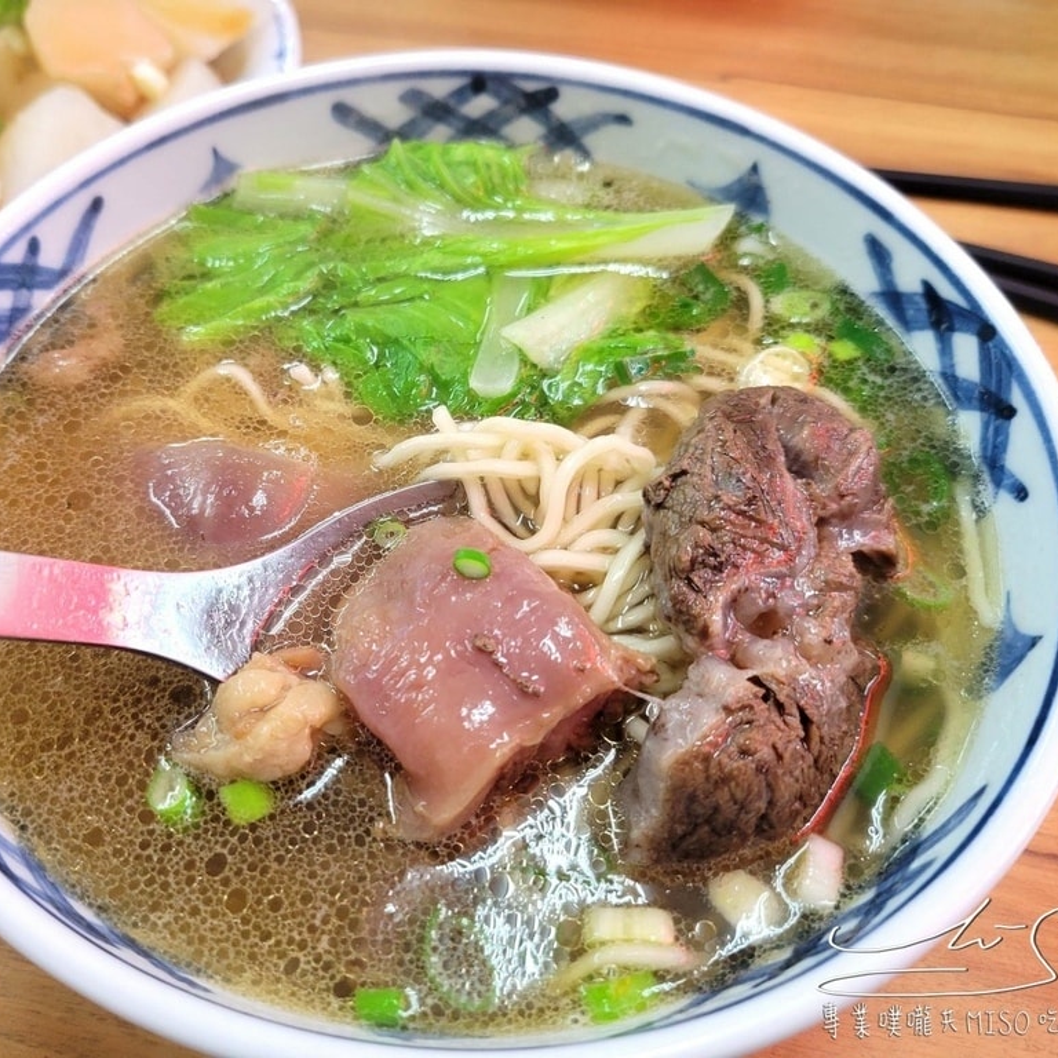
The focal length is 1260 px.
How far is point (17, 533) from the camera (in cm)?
20.8
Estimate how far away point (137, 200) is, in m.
0.238
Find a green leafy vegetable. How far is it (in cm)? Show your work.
Position in the image: (436, 277)
Edges: (166, 265), (723, 294)
Size in the image = sqrt((723 - 166)^2 + (294 - 265)^2) = 558 px
Physical size: about 10.7 cm
Distance = focal length * physical size / size in the image = 1260 * 10.7 / 558 = 24.2 cm
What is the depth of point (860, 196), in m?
0.219
